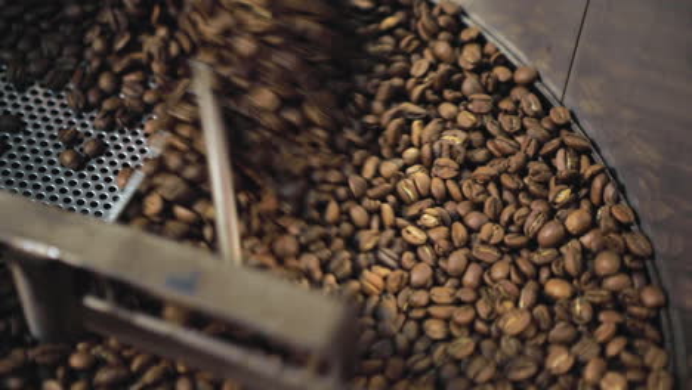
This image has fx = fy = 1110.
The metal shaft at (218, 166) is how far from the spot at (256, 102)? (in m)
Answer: 0.080
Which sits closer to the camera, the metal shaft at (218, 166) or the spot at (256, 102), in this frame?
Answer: metal shaft at (218, 166)
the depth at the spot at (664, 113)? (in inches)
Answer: 19.0
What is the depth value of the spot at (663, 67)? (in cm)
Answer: 47.6
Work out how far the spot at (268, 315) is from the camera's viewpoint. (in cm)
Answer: 35.6
